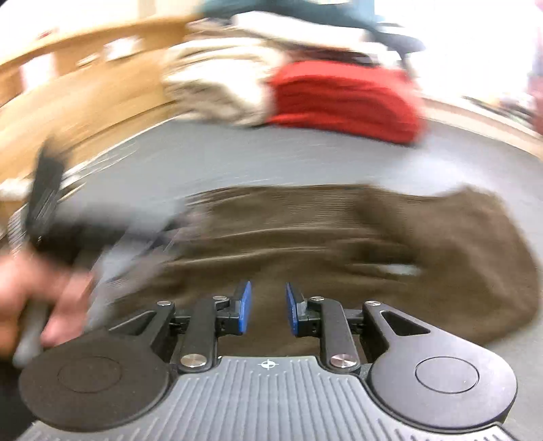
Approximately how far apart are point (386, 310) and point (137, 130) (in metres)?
1.283

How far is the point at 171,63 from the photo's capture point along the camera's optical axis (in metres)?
1.019

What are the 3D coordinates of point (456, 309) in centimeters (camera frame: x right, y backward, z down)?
(26.4, -26.7, 11.2)

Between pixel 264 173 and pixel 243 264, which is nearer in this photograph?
pixel 243 264

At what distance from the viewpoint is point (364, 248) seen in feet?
1.209

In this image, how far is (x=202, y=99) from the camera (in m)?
1.015

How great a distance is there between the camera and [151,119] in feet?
3.623

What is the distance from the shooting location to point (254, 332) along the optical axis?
291mm

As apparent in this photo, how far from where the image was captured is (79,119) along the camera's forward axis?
0.783 meters

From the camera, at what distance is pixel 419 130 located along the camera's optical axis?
0.736 m

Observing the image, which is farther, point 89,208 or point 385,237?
point 89,208

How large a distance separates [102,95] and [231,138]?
0.643 meters

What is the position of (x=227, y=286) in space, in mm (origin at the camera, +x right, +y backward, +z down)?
(-54, -353, 81)

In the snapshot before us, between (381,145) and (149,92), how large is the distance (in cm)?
107.1

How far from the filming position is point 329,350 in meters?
0.063

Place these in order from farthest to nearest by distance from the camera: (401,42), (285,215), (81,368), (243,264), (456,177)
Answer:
(401,42) → (456,177) → (285,215) → (243,264) → (81,368)

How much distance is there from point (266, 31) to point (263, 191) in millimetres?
797

